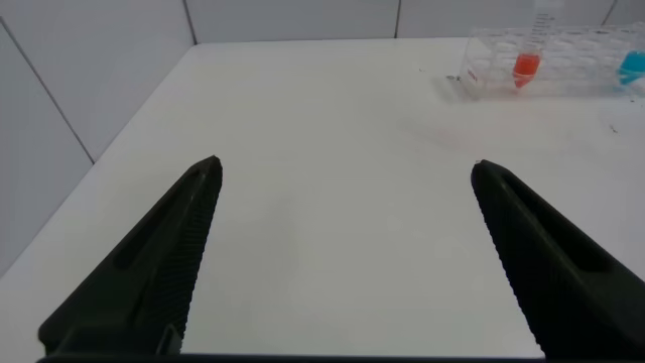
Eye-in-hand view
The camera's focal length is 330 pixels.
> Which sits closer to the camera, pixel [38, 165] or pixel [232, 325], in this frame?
pixel [232, 325]
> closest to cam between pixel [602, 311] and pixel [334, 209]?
pixel [602, 311]
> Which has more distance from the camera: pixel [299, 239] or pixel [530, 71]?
pixel [530, 71]
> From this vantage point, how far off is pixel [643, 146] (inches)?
13.9 in
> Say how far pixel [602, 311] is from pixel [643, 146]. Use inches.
16.7 in
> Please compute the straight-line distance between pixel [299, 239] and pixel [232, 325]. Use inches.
3.5 in
